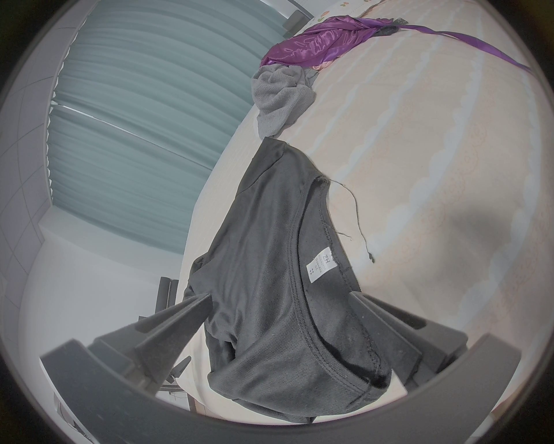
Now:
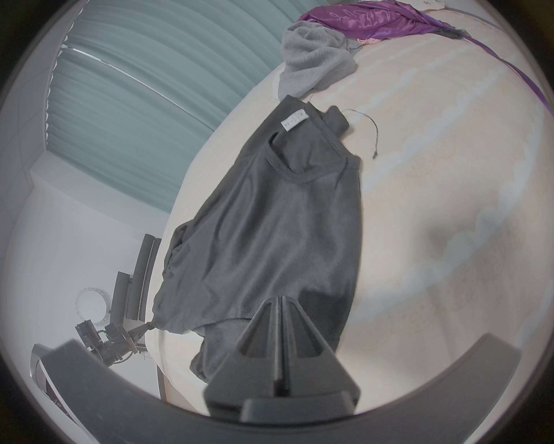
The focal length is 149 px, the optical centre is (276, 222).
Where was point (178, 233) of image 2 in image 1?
[196, 265]
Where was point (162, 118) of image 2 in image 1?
[162, 166]
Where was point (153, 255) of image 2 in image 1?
[172, 295]
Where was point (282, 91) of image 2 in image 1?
[261, 131]
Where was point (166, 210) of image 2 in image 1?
[178, 251]
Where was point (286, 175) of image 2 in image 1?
[274, 201]
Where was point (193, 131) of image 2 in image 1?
[192, 173]
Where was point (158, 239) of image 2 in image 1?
[175, 281]
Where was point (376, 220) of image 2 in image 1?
[335, 217]
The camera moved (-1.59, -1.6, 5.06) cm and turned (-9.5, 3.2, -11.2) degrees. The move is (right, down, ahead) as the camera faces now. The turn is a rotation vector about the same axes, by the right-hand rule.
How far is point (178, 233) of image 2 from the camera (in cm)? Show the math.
Same point in image 1: (196, 265)
Lens distortion: too large to triangulate
Estimated depth ≈ 36.2 cm
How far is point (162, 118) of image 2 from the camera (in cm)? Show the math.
Same point in image 1: (162, 166)
Lens distortion: too large to triangulate
Estimated depth ≈ 106.5 cm
